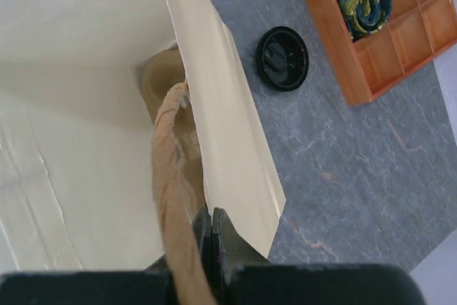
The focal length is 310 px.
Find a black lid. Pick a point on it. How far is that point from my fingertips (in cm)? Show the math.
Where the fingertips would meet: pixel (213, 214), depth ≈ 14.9 cm
Black lid: pixel (281, 53), depth ≈ 45.3 cm
Ahead = object depth − fingertip depth = 45.3 − 14.9 = 30.4 cm
Right of the fingertips ≈ 9.5 cm
Down from the fingertips ≈ -19.3 cm
Distance = √(ahead² + right² + down²) = √(30.4² + 9.5² + (-19.3)²) = 37.2 cm
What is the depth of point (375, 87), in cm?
50.3
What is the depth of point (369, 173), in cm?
54.0
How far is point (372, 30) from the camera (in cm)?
45.3
